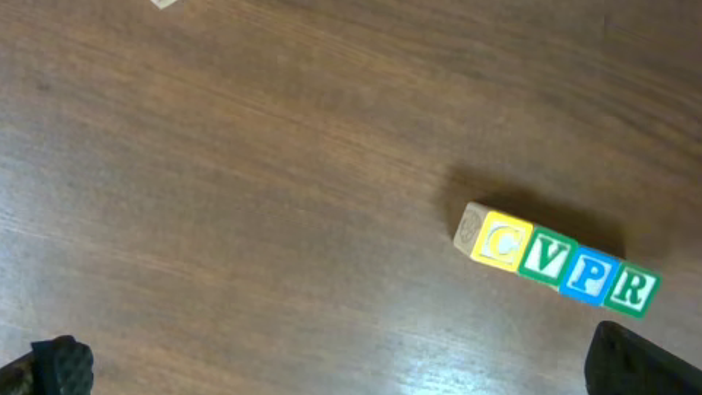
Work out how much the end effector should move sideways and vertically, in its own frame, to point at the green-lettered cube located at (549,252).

Right 12.9 centimeters, then down 7.7 centimeters.

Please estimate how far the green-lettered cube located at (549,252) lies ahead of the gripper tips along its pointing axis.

15.7 centimeters.

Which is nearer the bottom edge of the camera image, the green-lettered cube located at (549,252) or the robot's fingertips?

The robot's fingertips.

